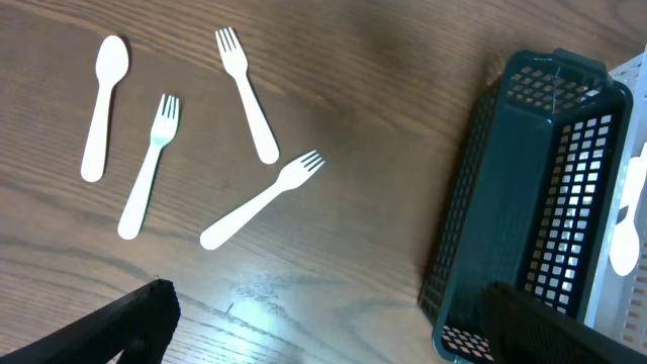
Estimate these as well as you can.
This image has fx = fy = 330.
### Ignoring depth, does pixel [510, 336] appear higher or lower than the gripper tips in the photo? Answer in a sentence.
Pixel [510, 336] is lower in the photo.

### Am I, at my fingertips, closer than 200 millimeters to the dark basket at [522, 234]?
no

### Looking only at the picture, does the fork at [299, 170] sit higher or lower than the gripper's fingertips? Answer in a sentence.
The fork at [299, 170] is higher in the picture.

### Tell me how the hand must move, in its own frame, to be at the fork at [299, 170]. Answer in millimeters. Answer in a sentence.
Move 29 millimeters to the left, 77 millimeters down and 264 millimeters forward.

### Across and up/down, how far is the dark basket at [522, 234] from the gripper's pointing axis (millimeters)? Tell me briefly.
Shift 229 millimeters to the right and 149 millimeters down.

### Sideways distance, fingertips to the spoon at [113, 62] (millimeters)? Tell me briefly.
Close to 237 millimeters to the left.

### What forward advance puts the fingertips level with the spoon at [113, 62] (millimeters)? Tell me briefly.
Around 314 millimeters forward.

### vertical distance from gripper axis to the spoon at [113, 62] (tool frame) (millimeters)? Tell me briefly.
Should be 33 millimeters up.

